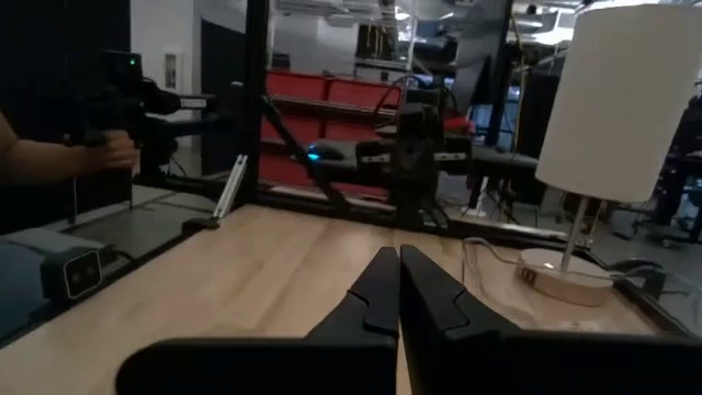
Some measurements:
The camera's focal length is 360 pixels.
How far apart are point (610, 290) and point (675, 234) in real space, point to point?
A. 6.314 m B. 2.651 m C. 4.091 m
C. 4.091 m
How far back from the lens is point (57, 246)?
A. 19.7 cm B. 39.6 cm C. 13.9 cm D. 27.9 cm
B. 39.6 cm
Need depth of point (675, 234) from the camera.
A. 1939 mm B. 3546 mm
B. 3546 mm
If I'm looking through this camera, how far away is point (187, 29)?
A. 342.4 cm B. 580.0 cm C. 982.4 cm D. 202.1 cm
A. 342.4 cm
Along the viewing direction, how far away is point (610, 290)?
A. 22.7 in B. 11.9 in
A. 22.7 in
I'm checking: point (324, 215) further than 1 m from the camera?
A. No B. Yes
A. No
